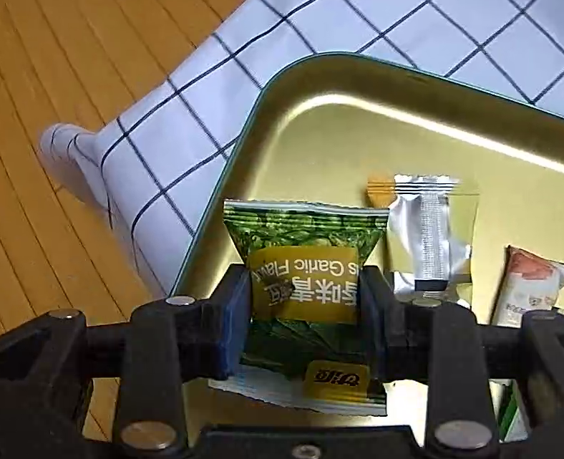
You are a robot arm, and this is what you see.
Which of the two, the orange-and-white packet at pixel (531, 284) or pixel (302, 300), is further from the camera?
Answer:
the orange-and-white packet at pixel (531, 284)
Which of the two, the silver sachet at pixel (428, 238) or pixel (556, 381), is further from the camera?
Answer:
the silver sachet at pixel (428, 238)
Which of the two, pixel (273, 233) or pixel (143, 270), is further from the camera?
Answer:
pixel (143, 270)
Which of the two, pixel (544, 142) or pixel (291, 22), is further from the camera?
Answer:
pixel (291, 22)
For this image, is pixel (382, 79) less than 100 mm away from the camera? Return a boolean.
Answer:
false
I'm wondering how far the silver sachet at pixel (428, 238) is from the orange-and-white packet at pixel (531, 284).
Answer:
51 mm
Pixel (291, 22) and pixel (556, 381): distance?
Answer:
238 mm
